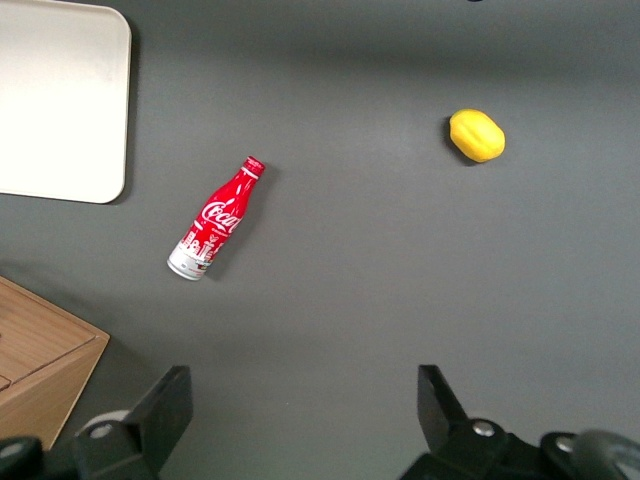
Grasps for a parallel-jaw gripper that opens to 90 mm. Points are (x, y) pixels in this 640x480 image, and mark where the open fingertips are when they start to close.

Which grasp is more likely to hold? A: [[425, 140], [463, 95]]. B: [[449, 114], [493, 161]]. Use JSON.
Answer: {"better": "B", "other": "slips"}

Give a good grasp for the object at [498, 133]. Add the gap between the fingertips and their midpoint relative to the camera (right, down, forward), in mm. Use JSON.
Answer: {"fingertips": [[457, 108], [485, 165]], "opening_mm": 89, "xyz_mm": [204, -143, 532]}

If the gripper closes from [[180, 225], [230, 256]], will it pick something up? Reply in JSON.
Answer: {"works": true}

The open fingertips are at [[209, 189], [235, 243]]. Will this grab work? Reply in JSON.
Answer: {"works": true}

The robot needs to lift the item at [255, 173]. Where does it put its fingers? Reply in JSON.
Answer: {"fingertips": [[200, 203], [242, 233]]}

